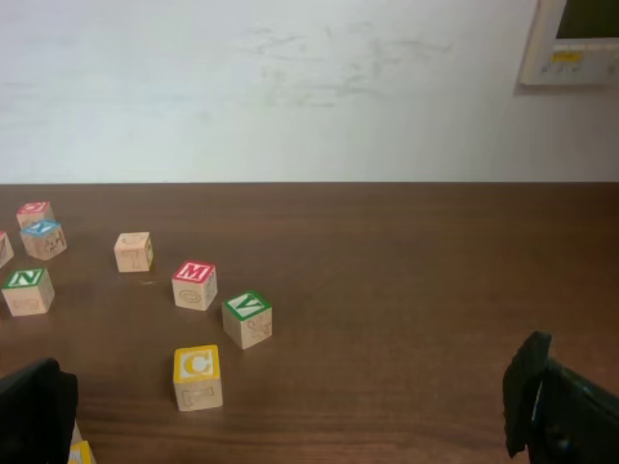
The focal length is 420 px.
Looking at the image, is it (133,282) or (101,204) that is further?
(101,204)

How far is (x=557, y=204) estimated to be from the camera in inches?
23.48

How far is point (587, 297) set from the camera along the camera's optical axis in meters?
0.419

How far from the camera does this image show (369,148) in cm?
61.2

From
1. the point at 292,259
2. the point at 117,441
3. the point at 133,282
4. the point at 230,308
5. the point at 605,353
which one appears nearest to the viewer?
the point at 117,441

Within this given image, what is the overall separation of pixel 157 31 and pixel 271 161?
22.6 cm

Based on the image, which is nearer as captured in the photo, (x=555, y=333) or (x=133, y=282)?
(x=555, y=333)

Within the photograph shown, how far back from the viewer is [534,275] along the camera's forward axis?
0.445 m

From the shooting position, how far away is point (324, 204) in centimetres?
57.1

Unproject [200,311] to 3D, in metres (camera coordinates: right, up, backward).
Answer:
(-0.099, -0.072, -0.371)

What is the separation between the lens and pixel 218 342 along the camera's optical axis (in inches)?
13.33

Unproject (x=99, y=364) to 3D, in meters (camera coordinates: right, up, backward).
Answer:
(-0.163, -0.103, -0.310)

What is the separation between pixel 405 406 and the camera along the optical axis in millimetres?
296

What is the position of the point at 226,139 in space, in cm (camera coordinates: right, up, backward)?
(-11.9, 13.1, -58.7)

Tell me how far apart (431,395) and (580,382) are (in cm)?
24.6

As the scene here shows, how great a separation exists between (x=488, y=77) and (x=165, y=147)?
1.477ft

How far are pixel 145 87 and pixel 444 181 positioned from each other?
0.450 meters

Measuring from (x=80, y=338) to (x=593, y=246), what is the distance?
21.28 inches

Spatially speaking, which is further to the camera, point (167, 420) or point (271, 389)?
point (271, 389)

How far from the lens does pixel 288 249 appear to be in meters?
0.468

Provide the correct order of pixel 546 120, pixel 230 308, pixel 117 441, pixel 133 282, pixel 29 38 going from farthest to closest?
pixel 546 120
pixel 29 38
pixel 133 282
pixel 230 308
pixel 117 441

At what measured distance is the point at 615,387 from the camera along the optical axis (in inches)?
12.78

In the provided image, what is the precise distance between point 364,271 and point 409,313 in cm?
7.1
